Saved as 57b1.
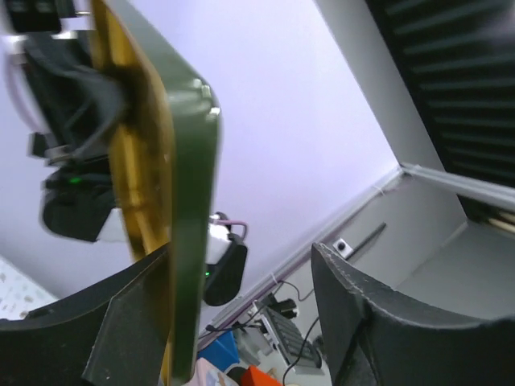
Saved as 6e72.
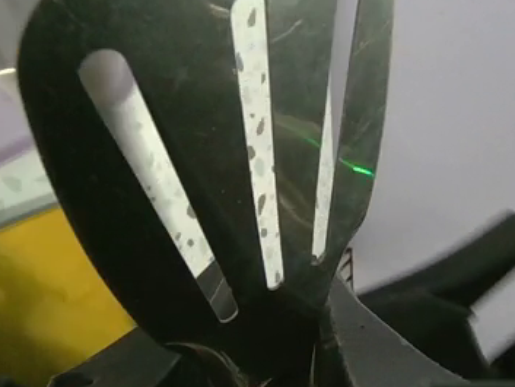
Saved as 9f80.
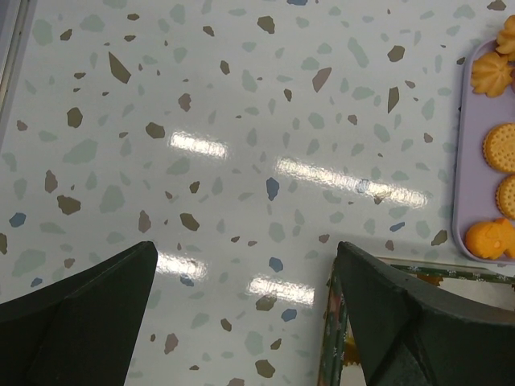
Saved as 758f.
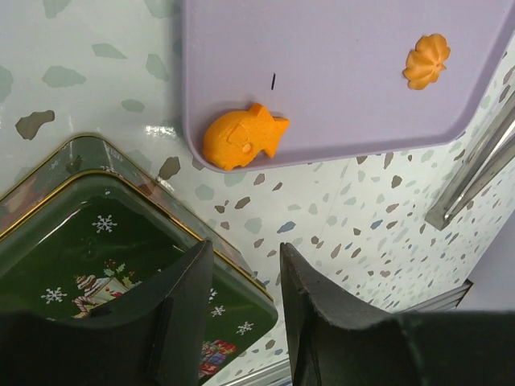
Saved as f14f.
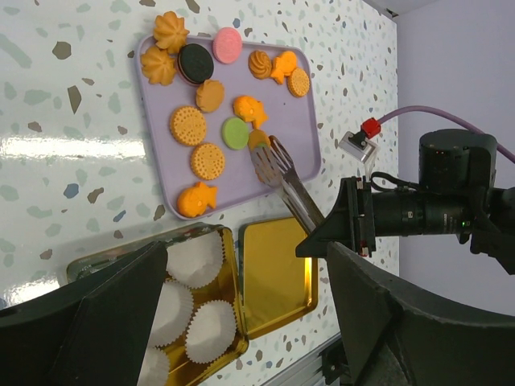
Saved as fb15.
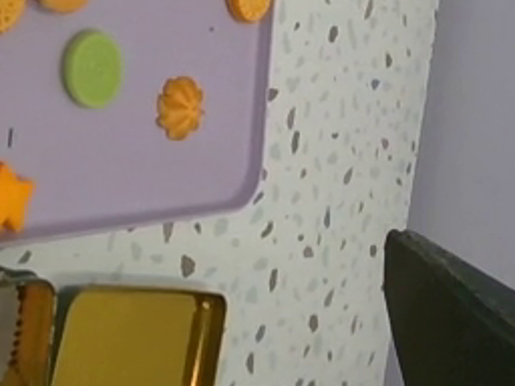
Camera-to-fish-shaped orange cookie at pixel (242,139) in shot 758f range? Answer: 18.9 centimetres
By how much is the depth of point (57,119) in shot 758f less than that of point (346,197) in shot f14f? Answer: 21.5 centimetres
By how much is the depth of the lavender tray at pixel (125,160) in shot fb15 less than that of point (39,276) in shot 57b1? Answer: 24.5 centimetres
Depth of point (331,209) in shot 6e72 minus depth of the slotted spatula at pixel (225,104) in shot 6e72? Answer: 2.6 centimetres
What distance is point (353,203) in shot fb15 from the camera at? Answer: 80.3 centimetres
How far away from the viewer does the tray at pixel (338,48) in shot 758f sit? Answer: 21.3 centimetres
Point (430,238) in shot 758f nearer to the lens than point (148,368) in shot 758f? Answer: no
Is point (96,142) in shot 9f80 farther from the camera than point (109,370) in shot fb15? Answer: no
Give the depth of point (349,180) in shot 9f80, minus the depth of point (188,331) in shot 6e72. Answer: 21.3 centimetres
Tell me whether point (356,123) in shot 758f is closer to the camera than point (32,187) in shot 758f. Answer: no
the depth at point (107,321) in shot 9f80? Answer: 10.0 centimetres
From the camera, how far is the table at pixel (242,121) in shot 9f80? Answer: 30.0 centimetres
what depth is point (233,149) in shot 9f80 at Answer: 30.0 centimetres
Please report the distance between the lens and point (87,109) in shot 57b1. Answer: 22.2 centimetres
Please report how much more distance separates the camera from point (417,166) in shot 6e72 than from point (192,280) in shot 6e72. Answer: 69.1 centimetres
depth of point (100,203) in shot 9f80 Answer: 29.3 centimetres
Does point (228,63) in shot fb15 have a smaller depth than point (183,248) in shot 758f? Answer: no
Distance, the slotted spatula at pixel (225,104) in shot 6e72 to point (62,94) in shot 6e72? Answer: 2.2 centimetres
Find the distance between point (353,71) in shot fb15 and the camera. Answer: 76.5 centimetres
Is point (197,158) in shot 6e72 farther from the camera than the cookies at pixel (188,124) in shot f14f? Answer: no
